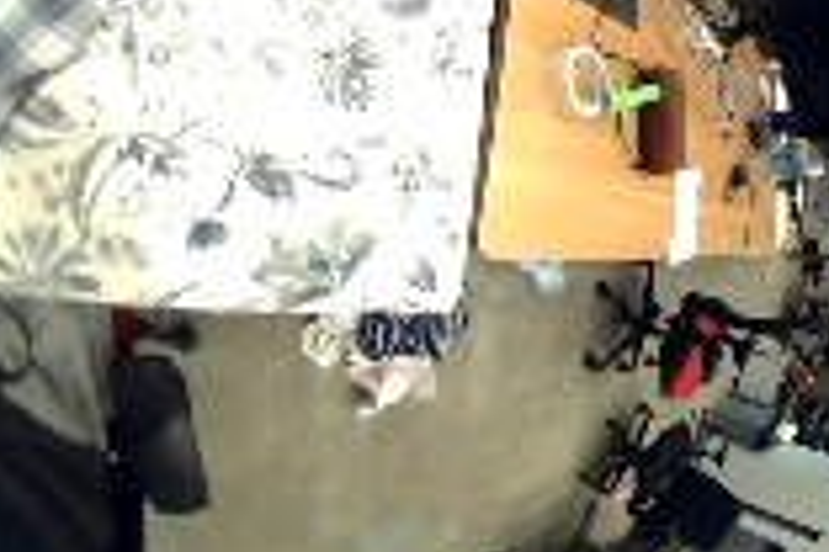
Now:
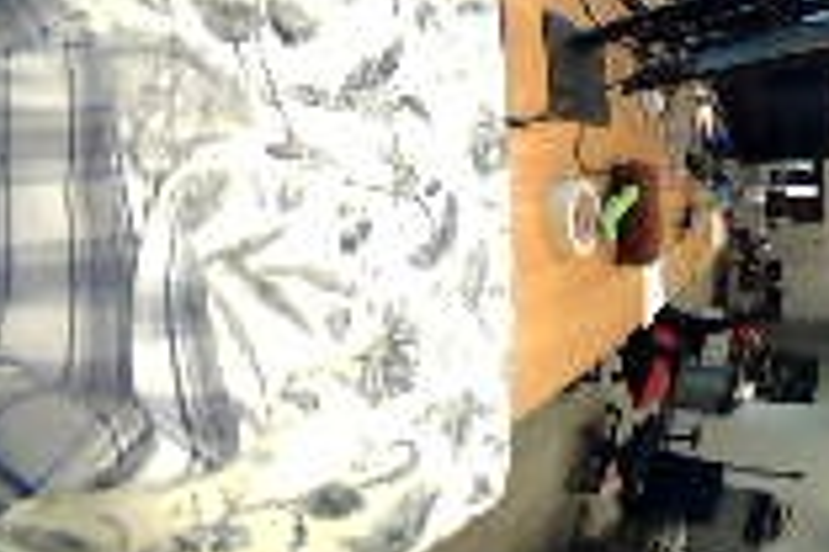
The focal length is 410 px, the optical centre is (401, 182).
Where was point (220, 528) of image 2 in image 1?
[168, 144]
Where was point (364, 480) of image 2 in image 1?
[299, 169]
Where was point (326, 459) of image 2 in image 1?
[276, 129]
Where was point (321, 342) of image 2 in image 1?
[295, 27]
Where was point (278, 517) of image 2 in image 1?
[218, 161]
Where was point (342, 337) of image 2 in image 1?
[313, 31]
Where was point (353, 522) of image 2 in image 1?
[281, 213]
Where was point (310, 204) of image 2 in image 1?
out of view
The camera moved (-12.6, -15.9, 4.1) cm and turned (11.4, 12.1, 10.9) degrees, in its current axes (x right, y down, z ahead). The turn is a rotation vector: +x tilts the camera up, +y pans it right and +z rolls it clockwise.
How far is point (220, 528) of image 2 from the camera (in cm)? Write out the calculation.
Match in image 1: (168, 144)
Lens distortion: too large to triangulate
Depth ≈ 20.4 cm
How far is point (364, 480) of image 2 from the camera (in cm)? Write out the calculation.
Match in image 1: (299, 169)
Lens distortion: too large to triangulate
Depth ≈ 27.8 cm
